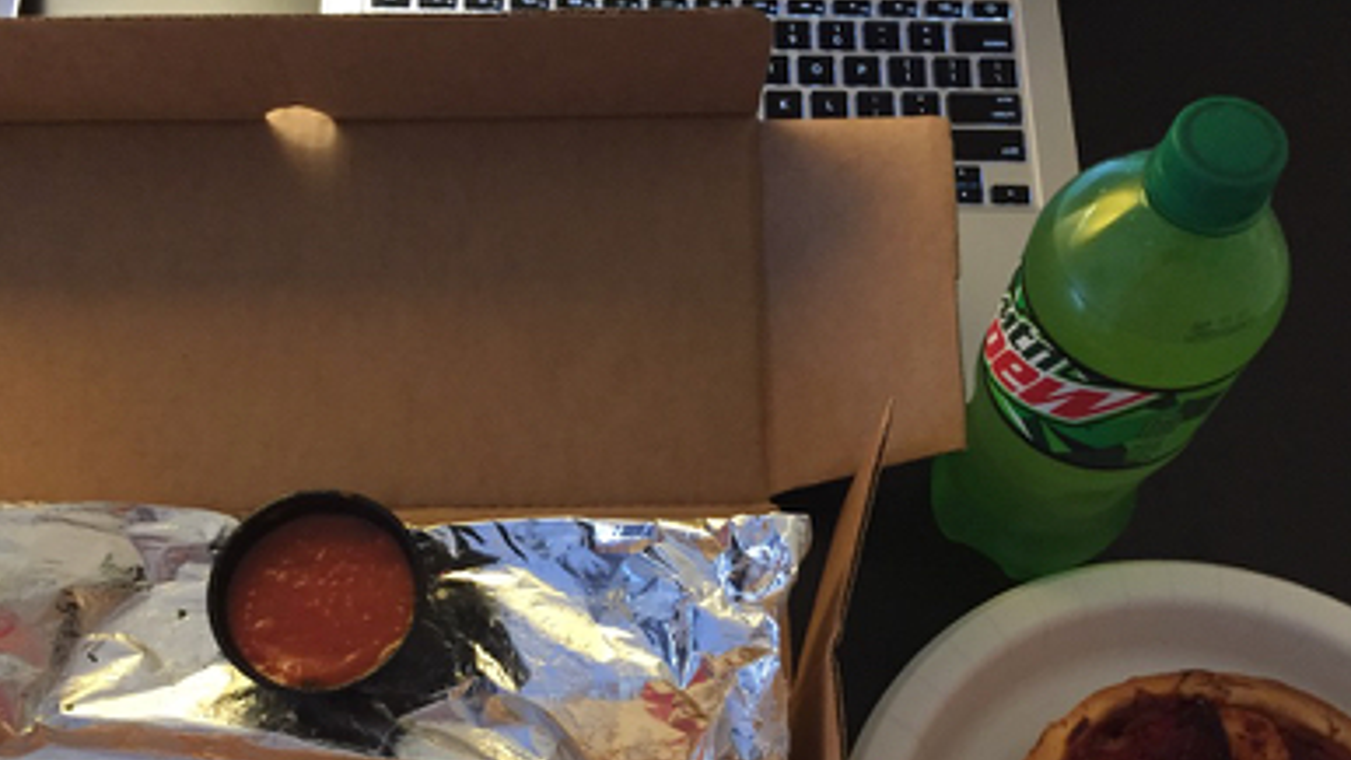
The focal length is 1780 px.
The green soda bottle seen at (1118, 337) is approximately 6.6 cm in width.
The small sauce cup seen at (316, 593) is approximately 6.7 cm in width.
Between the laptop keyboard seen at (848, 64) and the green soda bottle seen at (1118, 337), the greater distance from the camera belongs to the laptop keyboard.
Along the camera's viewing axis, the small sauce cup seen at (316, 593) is 54.2 cm out.
